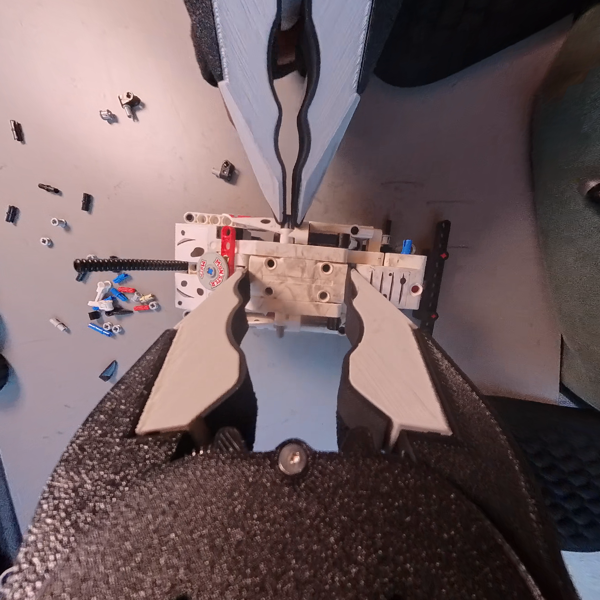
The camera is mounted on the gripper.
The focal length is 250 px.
**Question:** Estimate the true distance between the spot at pixel [432, 218] and the spot at pixel [485, 394]. Answer in a sentence.
**Answer:** The real-world distance between the spot at pixel [432, 218] and the spot at pixel [485, 394] is approximately 16.5 centimetres.

**Question:** Which one is farther, camera-wise: the spot at pixel [592, 52] or the spot at pixel [437, 480]? Answer in a sentence.
**Answer:** From the camera's viewpoint, the farther of the spot at pixel [592, 52] and the spot at pixel [437, 480] is the spot at pixel [592, 52].

**Question:** From where this photo was taken, how far away is the spot at pixel [485, 394]? Tell me briefly.
**Answer:** The spot at pixel [485, 394] sits 22.8 centimetres from the camera.

**Question:** Depth reading at the spot at pixel [517, 22]? Answer in a sentence.
**Answer:** The distance between the lens and the spot at pixel [517, 22] is 17.4 centimetres.

**Question:** I'd like to know the distance between the spot at pixel [437, 480] and the spot at pixel [431, 27]. Answer in a sentence.
**Answer:** The direct distance between the spot at pixel [437, 480] and the spot at pixel [431, 27] works out to 26.6 centimetres.

**Question:** So how far away from us is the spot at pixel [115, 59] in this picture? Answer in a sentence.
**Answer:** Looking through the camera, the spot at pixel [115, 59] is about 21.6 centimetres away.

**Question:** camera to the spot at pixel [432, 218] distance pls
Tell me briefly.
**Answer:** The depth of the spot at pixel [432, 218] is 21.2 centimetres.

**Question:** What's the range from the camera to the spot at pixel [431, 27]? Answer in a sentence.
**Answer:** The spot at pixel [431, 27] appears at a camera distance of 17.6 centimetres.

